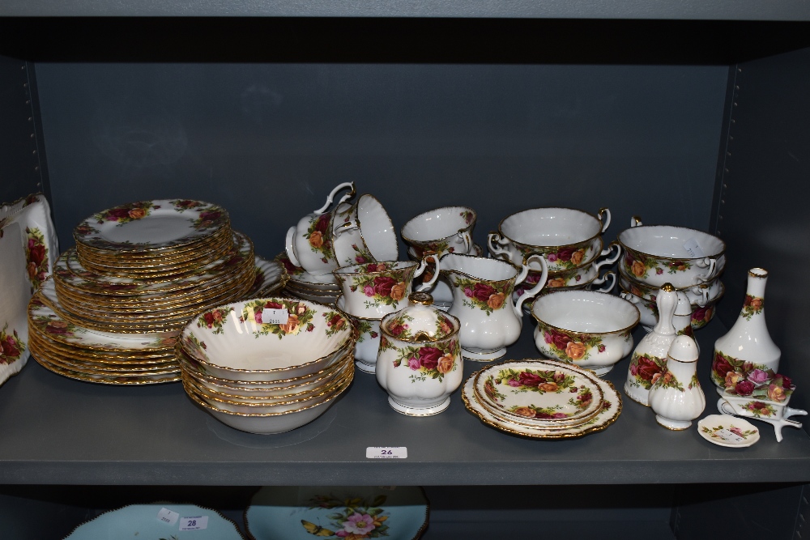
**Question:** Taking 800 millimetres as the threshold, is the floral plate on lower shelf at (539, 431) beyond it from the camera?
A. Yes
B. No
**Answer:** A

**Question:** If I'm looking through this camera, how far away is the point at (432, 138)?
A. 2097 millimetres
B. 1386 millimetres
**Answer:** B

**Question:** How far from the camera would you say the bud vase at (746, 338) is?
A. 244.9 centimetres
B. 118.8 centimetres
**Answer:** B

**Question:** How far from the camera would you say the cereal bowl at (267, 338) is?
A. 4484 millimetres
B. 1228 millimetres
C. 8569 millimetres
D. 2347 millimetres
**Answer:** B

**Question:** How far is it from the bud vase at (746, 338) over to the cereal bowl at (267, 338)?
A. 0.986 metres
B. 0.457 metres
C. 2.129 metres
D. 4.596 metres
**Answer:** B

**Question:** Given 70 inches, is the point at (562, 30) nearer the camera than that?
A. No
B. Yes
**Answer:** B

